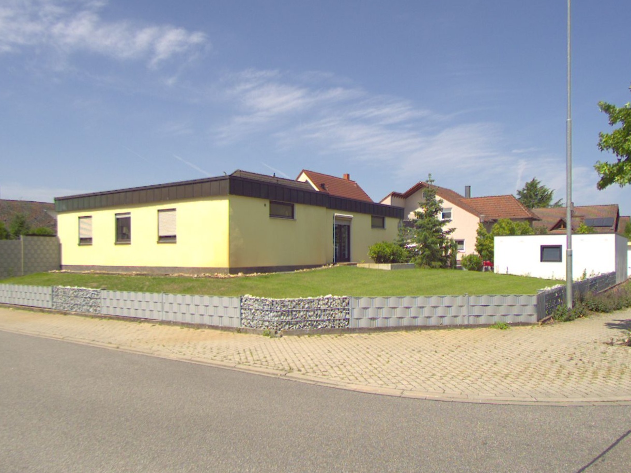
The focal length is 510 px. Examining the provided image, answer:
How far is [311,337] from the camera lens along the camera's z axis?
9624 mm

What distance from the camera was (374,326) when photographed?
1018 cm

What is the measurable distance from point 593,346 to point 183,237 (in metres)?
15.2

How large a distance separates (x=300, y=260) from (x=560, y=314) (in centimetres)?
1216

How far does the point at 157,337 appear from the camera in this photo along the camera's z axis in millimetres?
10126

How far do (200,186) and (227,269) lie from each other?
3251 millimetres

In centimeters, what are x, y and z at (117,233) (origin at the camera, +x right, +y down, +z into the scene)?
(-882, -13, 2276)

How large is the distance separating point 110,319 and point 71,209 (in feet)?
46.3

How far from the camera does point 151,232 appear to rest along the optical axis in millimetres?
21218

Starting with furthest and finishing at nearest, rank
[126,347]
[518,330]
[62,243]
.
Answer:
[62,243]
[518,330]
[126,347]

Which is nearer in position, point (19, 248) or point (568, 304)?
point (568, 304)

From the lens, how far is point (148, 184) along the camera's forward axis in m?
21.1

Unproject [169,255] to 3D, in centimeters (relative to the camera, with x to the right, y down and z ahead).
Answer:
(-589, 74, 2052)

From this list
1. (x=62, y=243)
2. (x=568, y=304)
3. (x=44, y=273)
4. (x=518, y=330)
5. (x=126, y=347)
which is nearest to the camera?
(x=126, y=347)

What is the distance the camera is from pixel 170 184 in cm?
2037

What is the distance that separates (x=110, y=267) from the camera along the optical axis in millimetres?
22918

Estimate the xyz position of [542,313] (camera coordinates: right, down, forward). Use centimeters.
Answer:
(495, 162, 1122)

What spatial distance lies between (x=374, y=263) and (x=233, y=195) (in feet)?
23.9

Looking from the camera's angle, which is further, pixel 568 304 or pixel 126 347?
pixel 568 304

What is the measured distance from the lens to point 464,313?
418 inches

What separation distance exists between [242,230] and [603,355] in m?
13.5

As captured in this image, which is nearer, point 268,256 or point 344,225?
point 268,256

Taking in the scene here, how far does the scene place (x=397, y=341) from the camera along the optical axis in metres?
9.11
